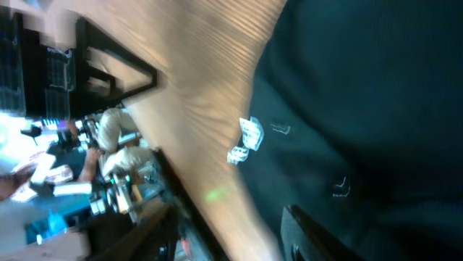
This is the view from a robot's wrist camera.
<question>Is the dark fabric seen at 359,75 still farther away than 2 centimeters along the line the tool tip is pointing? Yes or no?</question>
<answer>Yes.</answer>
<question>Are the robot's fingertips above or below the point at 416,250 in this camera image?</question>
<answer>Above.</answer>
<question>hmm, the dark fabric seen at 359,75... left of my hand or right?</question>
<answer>Right.</answer>
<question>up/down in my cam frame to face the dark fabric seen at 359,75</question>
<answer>Up.</answer>
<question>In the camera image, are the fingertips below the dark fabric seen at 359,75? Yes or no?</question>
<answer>Yes.</answer>
